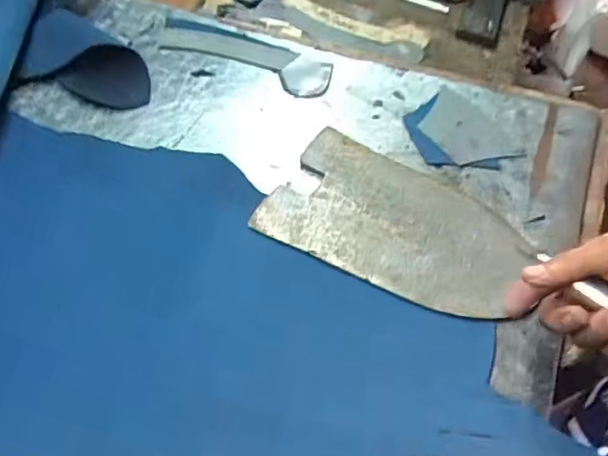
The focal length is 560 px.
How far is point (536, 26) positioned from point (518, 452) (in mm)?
996

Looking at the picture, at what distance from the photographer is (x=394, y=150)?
602 mm

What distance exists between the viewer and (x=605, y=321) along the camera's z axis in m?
0.374

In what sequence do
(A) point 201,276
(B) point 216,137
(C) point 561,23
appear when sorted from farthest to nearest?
(C) point 561,23, (B) point 216,137, (A) point 201,276

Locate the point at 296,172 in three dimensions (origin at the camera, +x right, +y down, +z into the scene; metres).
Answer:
(-0.008, -0.058, 0.582)

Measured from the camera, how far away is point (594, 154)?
23.22 inches

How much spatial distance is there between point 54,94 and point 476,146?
475 millimetres

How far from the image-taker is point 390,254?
1.710ft

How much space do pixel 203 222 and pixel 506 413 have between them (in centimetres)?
31.2

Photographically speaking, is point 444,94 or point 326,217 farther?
point 444,94

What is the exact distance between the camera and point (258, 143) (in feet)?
1.956

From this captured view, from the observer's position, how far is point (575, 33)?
112.3 centimetres

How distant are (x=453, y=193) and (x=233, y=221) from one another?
22.2 centimetres

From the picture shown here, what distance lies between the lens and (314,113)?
2.073 ft

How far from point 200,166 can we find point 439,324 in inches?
11.10

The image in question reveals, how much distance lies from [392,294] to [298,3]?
1.560ft

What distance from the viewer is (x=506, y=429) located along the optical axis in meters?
0.430

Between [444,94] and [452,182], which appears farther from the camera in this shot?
[444,94]

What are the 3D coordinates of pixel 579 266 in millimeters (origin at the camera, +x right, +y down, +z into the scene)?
(189, 27, 386)

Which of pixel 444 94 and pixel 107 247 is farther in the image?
pixel 444 94

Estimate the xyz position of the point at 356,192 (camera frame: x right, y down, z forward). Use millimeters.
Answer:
(52, -35, 560)

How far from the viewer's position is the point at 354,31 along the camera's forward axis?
75.8cm

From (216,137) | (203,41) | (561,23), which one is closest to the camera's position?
(216,137)
